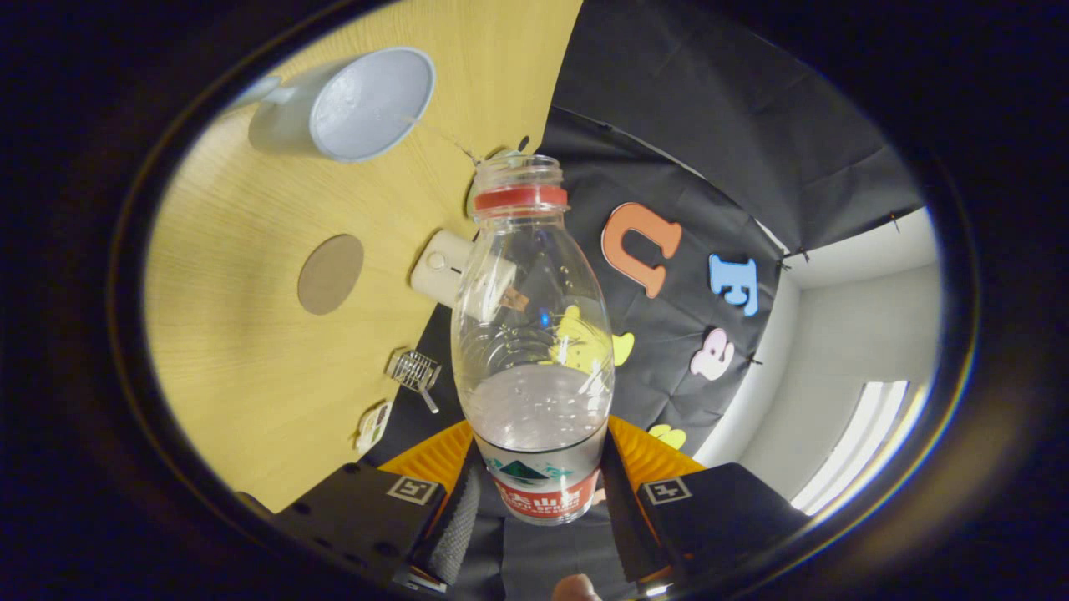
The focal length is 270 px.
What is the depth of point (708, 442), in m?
1.204
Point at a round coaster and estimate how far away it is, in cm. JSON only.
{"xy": [331, 274], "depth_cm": 23.3}
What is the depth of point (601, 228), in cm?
87.2
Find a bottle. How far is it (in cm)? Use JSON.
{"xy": [534, 334], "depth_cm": 9.0}
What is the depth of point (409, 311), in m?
0.504
